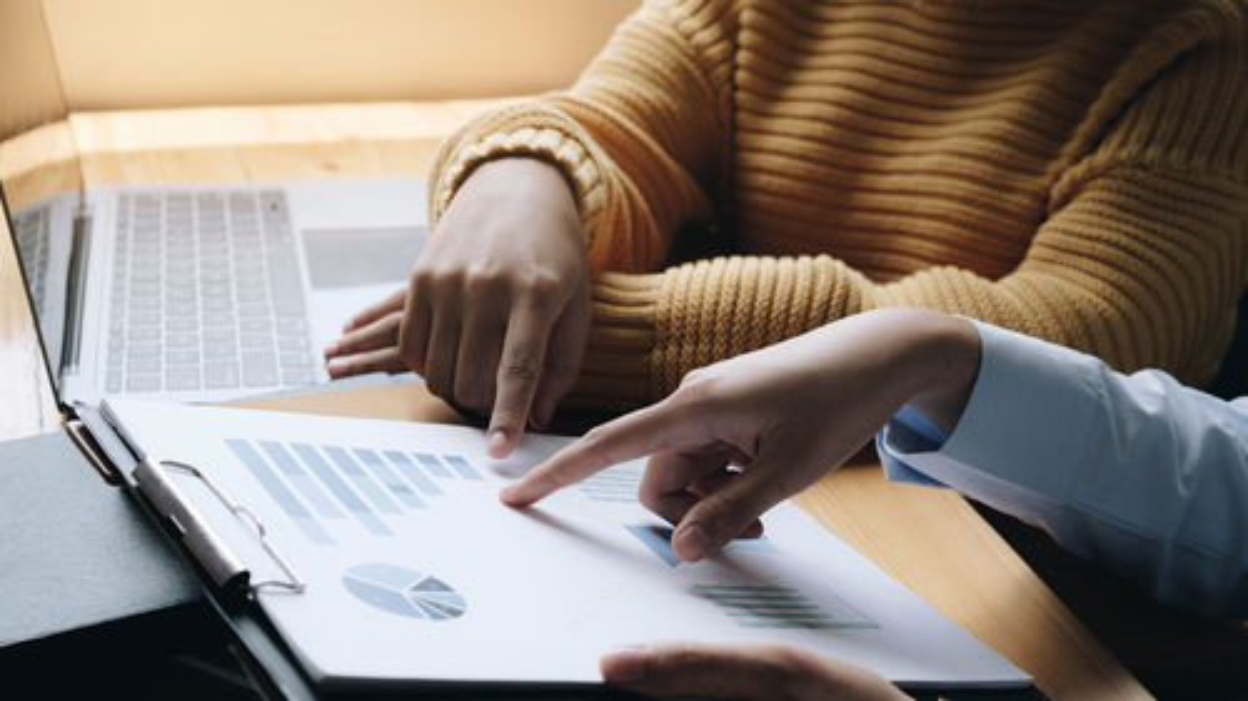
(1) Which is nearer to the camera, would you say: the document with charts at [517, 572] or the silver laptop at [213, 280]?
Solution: the document with charts
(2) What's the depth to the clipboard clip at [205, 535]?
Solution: 0.556 meters
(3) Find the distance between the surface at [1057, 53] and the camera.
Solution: 0.848 meters
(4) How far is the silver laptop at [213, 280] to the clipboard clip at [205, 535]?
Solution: 0.357 meters
